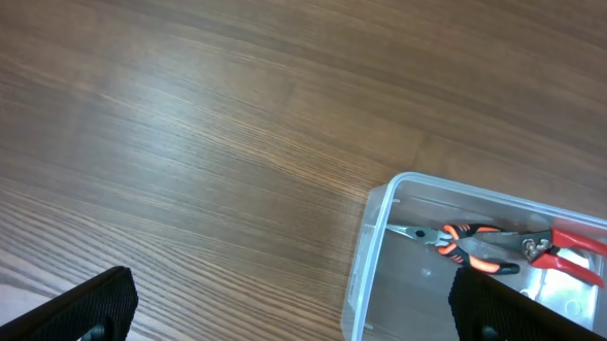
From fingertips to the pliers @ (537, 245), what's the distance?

It's 374 mm.

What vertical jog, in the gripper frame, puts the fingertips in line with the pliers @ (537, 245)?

Go 164 mm down.

